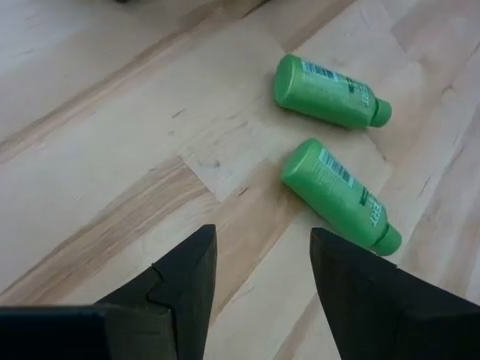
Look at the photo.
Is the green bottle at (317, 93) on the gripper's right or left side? Right.
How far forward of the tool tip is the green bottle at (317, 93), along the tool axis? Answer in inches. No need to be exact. 5 in.
